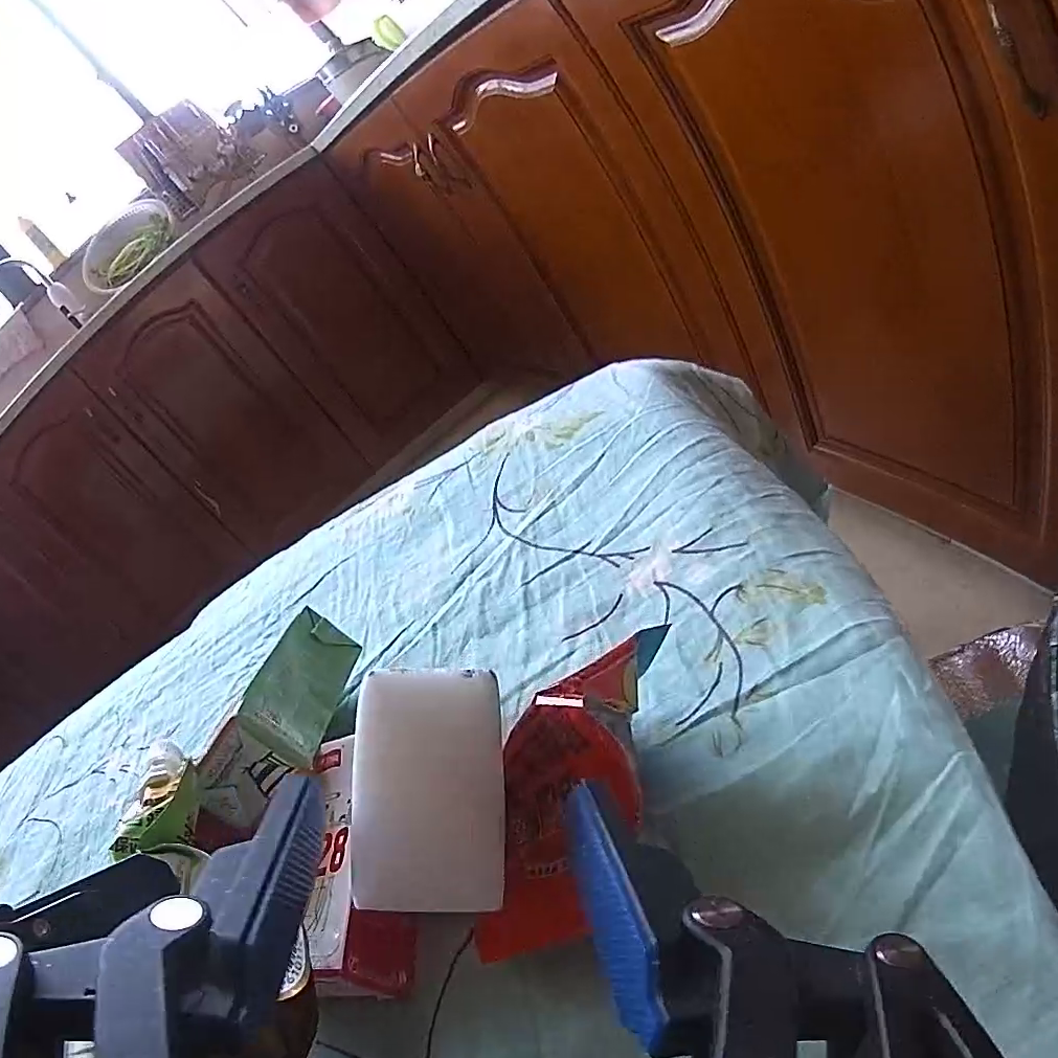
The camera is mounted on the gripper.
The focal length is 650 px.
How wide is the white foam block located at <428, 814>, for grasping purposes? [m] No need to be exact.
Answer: 0.03 m.
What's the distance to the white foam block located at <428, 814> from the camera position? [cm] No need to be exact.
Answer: 12 cm.
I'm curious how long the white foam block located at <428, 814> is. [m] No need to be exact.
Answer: 0.05 m.
